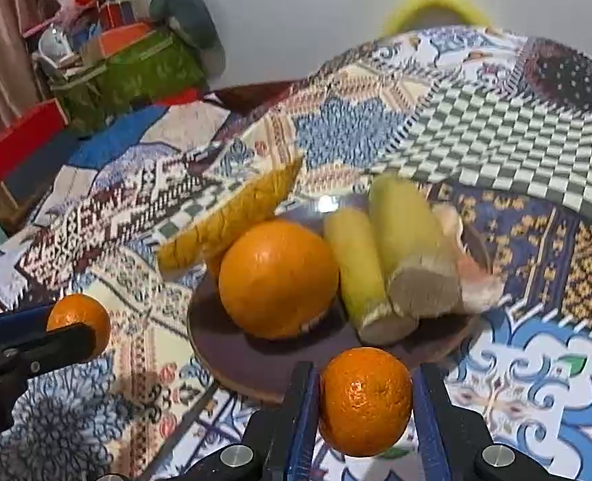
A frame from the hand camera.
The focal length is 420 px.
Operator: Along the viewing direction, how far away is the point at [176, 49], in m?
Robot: 1.563 meters.
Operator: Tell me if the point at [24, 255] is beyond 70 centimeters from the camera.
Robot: No.
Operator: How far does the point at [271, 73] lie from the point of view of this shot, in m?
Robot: 1.630 meters.
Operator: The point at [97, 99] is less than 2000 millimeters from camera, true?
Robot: Yes.
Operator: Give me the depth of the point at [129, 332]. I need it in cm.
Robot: 28.7 centimeters.
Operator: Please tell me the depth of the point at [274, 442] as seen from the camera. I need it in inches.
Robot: 3.3 inches.
